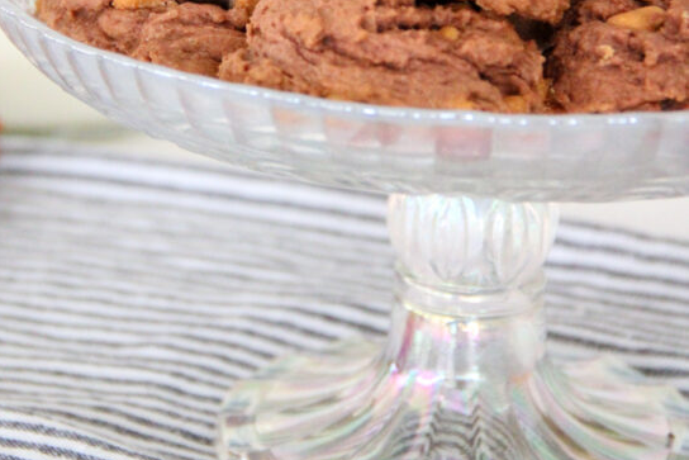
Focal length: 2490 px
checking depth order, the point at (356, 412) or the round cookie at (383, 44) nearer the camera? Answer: round cookie at (383, 44)
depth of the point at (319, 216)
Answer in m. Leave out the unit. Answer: 0.653
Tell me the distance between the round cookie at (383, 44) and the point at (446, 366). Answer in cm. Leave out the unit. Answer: 10.0
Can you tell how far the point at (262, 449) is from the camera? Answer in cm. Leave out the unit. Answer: 54.3
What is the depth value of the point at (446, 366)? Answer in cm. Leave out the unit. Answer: 54.3
